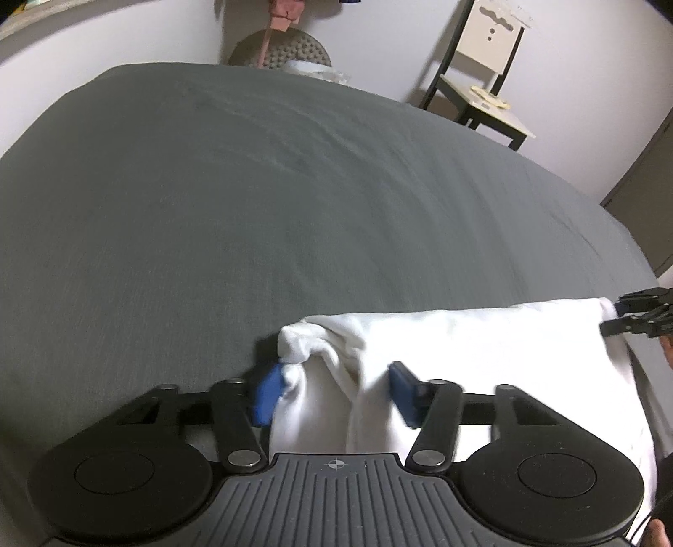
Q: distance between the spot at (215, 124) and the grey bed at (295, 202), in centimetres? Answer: ~13.9 cm
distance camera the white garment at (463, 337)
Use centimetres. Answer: ~18.7 cm
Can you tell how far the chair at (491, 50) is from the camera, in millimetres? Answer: ~1073 mm
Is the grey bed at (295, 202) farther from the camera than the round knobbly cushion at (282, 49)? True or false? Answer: false
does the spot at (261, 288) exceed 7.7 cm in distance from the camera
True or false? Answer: true
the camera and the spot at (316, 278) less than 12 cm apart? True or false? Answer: false
